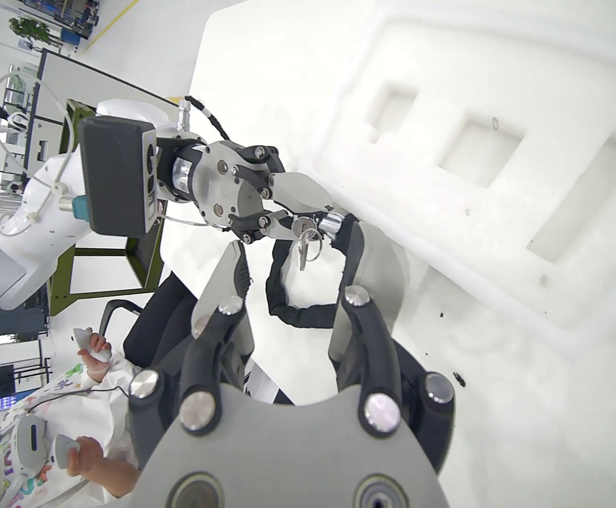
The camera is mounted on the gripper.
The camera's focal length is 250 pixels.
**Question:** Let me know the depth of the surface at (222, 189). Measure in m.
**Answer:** 0.208

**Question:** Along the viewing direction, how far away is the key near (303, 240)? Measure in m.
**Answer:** 0.191

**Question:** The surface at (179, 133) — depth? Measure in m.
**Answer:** 0.223

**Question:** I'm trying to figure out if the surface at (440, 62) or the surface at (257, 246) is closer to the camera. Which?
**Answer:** surface at (440, 62)

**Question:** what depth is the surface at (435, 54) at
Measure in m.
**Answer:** 0.204

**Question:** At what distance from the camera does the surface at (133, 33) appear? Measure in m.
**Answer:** 2.403

